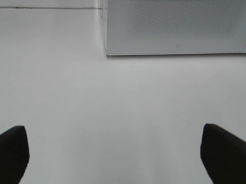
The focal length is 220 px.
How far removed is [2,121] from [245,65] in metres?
0.556

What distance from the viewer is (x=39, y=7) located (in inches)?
26.01

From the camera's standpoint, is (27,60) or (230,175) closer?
(230,175)

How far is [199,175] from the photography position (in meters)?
0.368

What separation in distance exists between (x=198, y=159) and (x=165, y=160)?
56 mm

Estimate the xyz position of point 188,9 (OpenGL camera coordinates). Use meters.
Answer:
(0.132, 0.168, -0.443)

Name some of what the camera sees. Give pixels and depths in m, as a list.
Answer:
- microwave [183, 21]: 0.465 m

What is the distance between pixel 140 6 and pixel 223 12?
18.0 centimetres

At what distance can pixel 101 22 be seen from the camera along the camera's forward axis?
0.627 metres

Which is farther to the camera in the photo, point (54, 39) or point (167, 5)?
point (54, 39)

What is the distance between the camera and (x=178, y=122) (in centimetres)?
42.8

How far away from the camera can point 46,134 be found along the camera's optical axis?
0.397 meters

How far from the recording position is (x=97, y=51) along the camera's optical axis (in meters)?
0.547

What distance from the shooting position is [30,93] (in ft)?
1.488

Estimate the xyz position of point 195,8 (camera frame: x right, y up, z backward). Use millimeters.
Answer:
(147, 170, -444)

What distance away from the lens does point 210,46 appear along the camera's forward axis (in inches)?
20.89

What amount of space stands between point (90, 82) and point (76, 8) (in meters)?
0.313

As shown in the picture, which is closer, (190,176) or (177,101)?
(190,176)
